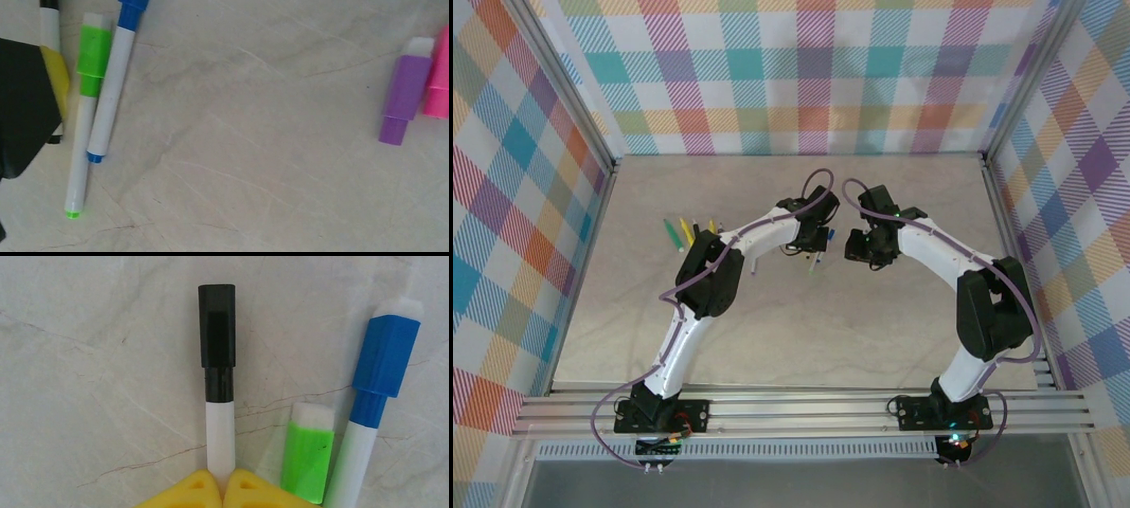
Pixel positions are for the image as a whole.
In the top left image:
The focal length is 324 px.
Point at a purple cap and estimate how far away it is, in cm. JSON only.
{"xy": [403, 99], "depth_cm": 12.6}
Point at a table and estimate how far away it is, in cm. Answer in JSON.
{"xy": [283, 177], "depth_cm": 15.6}
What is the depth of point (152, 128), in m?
0.172
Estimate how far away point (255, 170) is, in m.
0.160
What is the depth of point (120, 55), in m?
0.161
